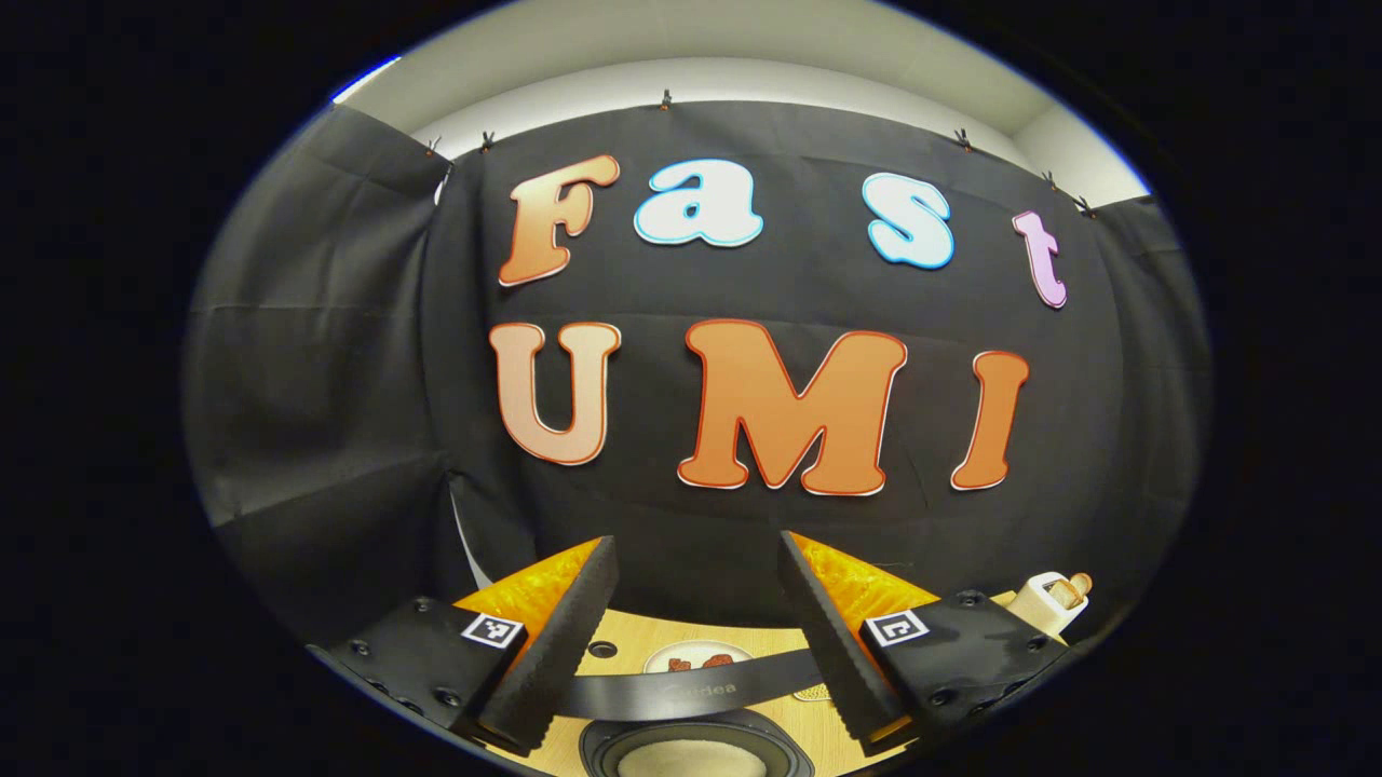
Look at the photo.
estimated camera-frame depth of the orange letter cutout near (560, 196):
60cm
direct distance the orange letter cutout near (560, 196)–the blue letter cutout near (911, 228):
72cm
